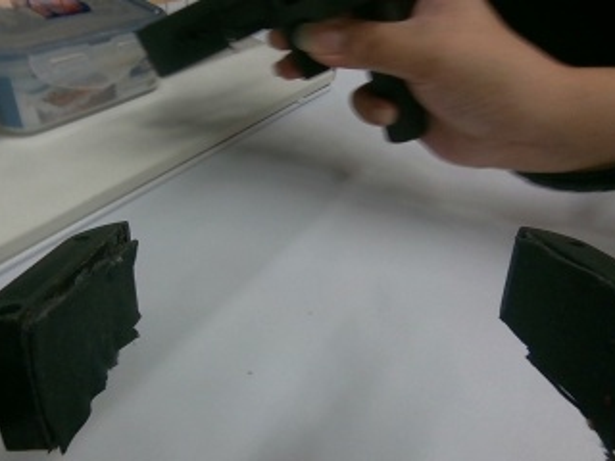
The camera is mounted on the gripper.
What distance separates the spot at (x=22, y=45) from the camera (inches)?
Approximately 7.9 in.
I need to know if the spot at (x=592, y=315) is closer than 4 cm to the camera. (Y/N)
N.
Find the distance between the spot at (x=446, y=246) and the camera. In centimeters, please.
Approximately 25.3 cm.
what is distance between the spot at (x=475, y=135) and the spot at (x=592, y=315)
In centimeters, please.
Approximately 15.1 cm.
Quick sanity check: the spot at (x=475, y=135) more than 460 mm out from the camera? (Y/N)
N.
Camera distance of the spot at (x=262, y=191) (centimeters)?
Approximately 25.8 cm.
